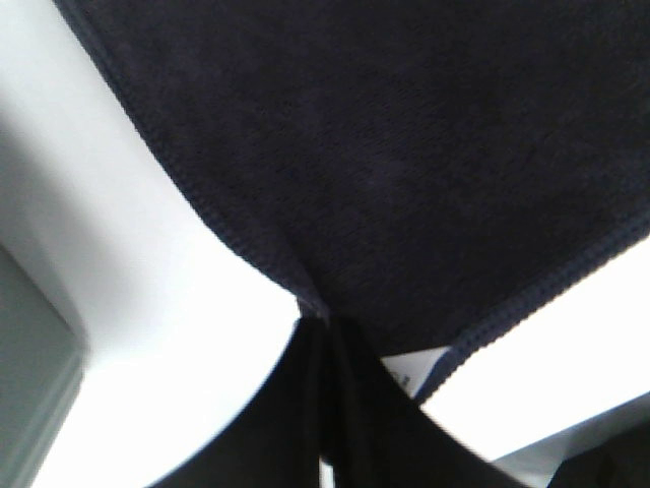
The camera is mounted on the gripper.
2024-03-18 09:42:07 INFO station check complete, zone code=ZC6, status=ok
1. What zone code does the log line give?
The zone code is ZC6.
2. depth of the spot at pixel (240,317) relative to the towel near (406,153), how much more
Roughly 42mm.
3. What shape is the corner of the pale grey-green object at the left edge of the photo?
It has a slightly rounded corner with straight sides leading away from it.
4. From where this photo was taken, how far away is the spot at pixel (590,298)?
Roughly 244mm.
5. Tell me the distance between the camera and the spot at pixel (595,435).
Roughly 282mm.
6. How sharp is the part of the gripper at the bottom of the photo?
The gripper is blurry and out of focus.
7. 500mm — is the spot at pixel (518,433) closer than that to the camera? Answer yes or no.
Yes.
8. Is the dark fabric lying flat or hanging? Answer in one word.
Flat
